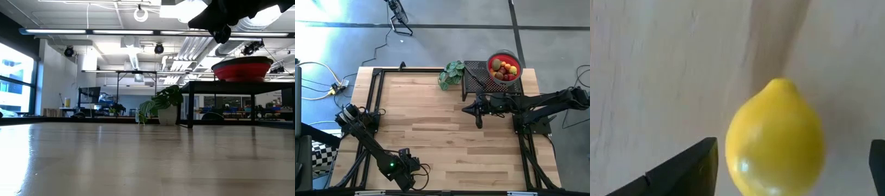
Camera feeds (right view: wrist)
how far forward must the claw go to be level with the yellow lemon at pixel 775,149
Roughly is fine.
8 mm
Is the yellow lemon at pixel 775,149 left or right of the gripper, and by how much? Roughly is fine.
6 mm to the left
